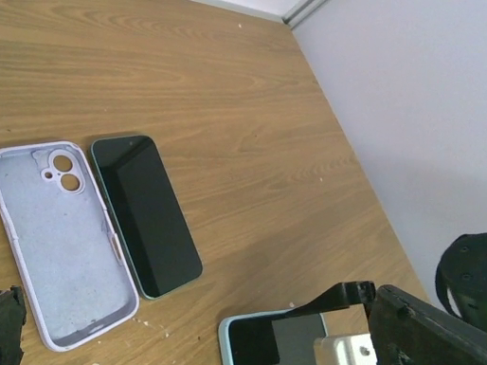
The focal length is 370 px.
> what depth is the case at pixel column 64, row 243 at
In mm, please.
I'd estimate 281 mm.
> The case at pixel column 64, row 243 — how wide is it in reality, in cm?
My estimate is 7.8 cm.
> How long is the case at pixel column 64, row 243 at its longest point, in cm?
I'd put the case at pixel column 64, row 243 at 15.1 cm.
